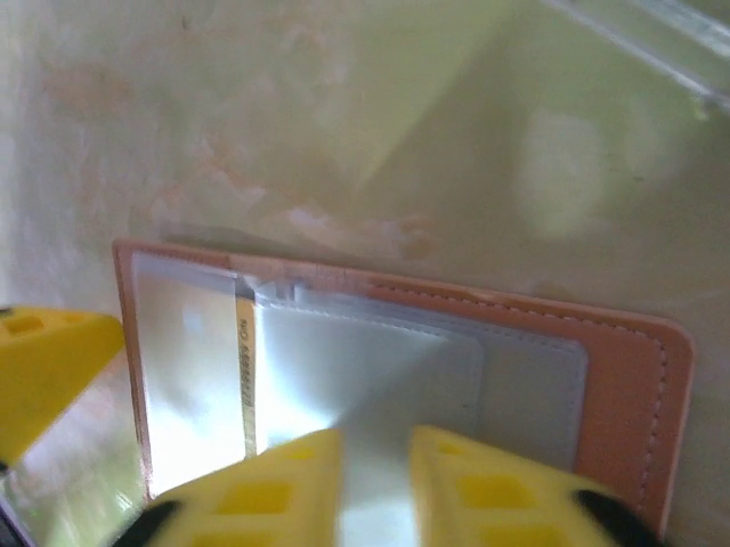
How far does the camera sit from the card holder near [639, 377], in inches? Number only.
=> 2.8
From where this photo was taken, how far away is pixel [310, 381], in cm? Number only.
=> 11.1
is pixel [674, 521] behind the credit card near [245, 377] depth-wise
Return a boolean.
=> false
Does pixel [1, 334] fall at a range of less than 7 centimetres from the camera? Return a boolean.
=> false
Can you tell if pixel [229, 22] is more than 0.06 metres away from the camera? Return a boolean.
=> true
